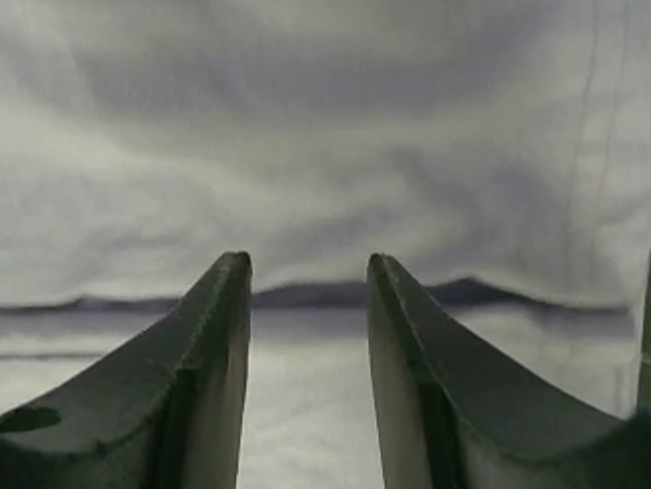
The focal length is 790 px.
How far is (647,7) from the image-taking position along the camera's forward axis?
0.547 ft

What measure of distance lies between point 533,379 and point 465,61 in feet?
0.330

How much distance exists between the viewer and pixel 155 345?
0.333ft

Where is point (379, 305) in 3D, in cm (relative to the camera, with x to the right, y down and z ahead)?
(0.9, 1.0, 13.1)

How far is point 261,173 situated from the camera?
0.626 feet

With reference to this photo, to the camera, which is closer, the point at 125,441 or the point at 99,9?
the point at 125,441

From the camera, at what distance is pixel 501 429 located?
0.241 feet

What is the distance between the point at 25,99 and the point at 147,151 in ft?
0.101

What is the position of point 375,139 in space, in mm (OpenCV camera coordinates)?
(12, -25, 185)

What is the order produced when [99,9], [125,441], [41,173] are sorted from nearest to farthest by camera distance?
1. [125,441]
2. [99,9]
3. [41,173]

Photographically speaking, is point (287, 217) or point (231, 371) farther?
point (287, 217)

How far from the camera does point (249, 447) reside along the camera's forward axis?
0.232 m

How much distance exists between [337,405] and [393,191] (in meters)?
0.068

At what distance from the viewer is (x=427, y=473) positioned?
0.261ft

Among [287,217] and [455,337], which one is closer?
[455,337]

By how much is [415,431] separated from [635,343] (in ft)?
0.467

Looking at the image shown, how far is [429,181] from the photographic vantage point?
188 mm

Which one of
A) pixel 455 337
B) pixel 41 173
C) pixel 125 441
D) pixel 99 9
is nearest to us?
pixel 125 441

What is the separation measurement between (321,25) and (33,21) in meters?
0.065

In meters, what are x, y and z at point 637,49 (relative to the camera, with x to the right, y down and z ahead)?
(0.069, -0.043, 0.171)

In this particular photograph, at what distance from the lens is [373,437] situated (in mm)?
229

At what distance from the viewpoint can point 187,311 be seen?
0.382ft

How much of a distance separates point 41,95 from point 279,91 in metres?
0.056
